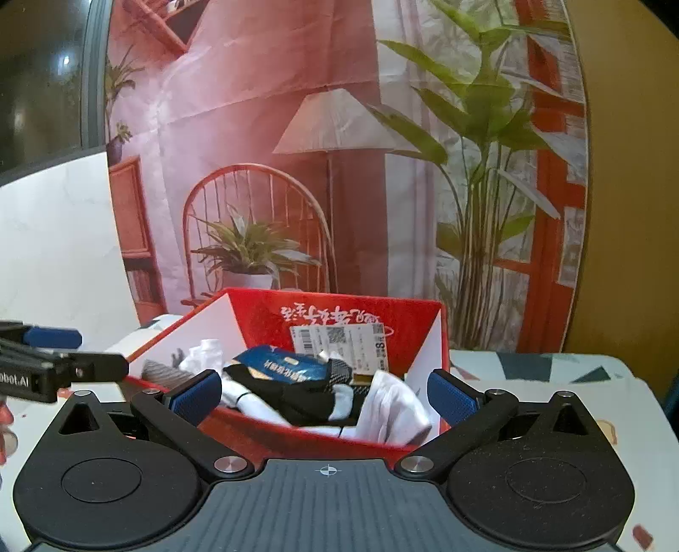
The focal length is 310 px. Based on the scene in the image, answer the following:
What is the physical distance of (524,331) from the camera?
57.8cm

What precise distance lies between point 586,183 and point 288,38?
665 millimetres

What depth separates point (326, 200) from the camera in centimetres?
63.1

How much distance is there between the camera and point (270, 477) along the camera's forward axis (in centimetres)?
5.4

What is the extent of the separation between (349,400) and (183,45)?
89.8 centimetres

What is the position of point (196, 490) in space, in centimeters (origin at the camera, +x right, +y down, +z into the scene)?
(-2.4, 3.5, 4.7)

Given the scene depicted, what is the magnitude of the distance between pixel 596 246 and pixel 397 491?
0.675 m

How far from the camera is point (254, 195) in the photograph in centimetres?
68.0

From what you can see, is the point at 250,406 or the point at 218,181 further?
the point at 218,181

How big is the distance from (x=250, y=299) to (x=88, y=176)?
103.2cm

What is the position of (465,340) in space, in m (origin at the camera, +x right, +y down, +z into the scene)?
(0.298, 0.095, 0.636)

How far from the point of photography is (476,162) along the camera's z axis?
0.500 metres

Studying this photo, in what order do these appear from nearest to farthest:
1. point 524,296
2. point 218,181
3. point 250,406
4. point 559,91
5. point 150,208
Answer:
point 250,406 → point 559,91 → point 524,296 → point 218,181 → point 150,208

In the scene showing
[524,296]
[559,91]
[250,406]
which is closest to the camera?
[250,406]

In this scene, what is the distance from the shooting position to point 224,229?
74.4cm

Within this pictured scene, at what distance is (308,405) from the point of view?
30.5cm

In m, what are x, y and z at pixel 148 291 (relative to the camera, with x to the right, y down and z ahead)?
(-0.599, -0.016, 0.957)

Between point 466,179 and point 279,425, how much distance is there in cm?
52.7

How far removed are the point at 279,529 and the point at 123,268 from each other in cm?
126.0

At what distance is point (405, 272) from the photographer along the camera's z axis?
645mm

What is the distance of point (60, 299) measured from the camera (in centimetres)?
92.5

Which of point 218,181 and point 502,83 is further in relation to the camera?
point 218,181

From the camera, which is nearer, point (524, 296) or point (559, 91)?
point (559, 91)
